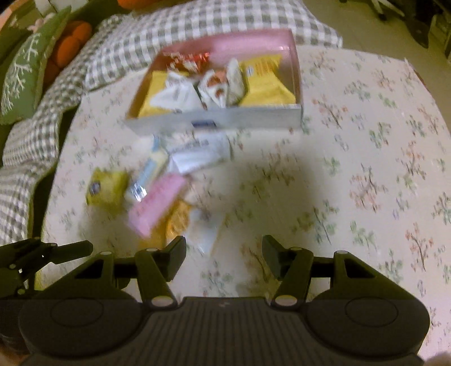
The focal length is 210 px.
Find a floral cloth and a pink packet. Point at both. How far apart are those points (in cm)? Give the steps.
Floral cloth: at (359, 179), depth ≈ 20.9 cm
Pink packet: at (144, 215), depth ≈ 22.5 cm
Gap in the image plane ≈ 25.3 cm
Depth gap = 22.5 − 20.9 = 1.6 cm
Distance = √(gap in the image plane² + depth gap²) = √(25.3² + 1.6²) = 25.4 cm
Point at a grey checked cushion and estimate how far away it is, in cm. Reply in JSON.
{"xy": [132, 46], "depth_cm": 34.9}
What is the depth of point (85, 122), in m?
0.381
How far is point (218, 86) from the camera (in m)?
0.242
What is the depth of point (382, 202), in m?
0.193
